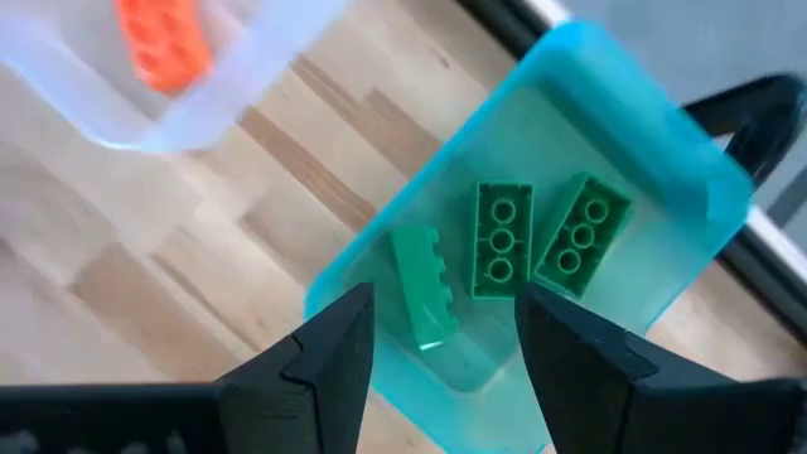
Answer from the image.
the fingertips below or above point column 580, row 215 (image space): below
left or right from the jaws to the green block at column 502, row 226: right
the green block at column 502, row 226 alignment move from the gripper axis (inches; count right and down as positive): [1.5, 0.9]
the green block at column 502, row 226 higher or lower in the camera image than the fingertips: higher
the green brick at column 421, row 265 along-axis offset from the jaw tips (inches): 3.7
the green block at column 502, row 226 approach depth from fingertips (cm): 11.5
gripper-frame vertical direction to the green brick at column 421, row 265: down
